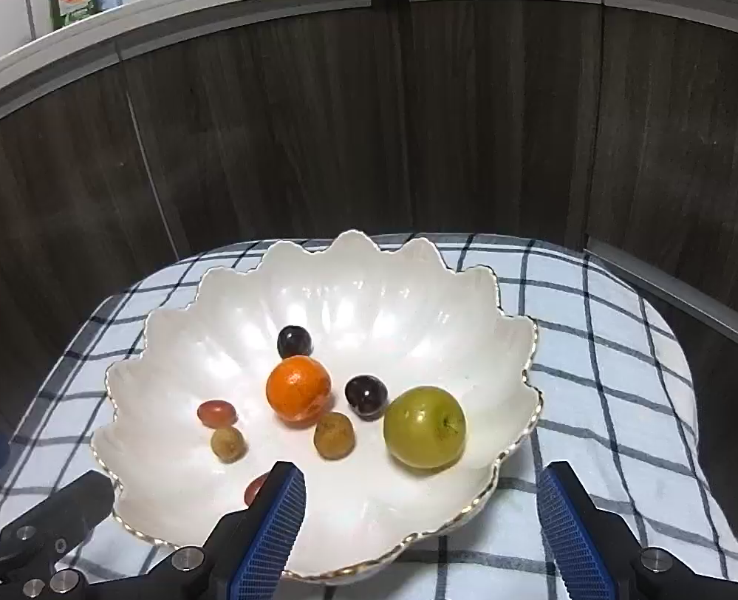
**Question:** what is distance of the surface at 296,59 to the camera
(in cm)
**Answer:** 62.2

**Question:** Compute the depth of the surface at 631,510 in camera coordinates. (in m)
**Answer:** 0.207

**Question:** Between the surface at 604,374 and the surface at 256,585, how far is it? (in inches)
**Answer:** 11.8

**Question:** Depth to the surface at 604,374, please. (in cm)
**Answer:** 30.2

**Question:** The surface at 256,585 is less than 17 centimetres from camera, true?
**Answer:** Yes.

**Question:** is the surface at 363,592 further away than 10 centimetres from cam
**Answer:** Yes.

